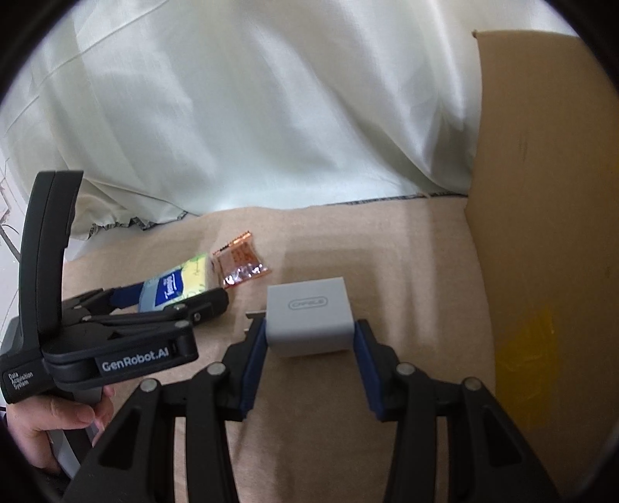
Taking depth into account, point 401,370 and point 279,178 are 250 mm apart.
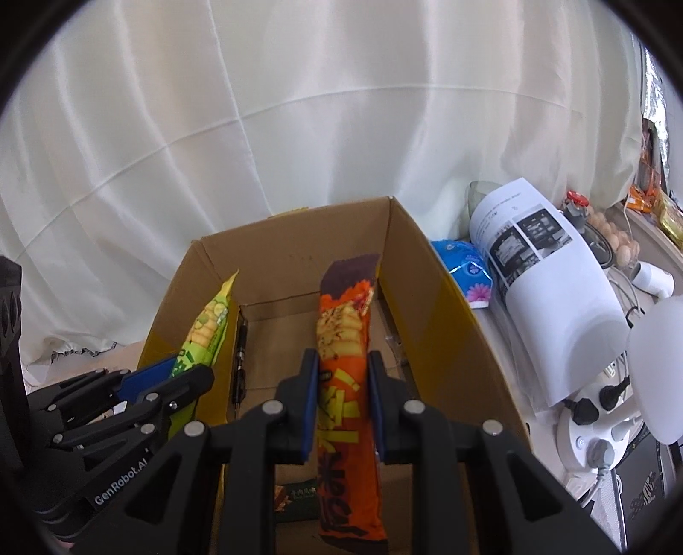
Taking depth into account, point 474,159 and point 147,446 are 473 mm apart.
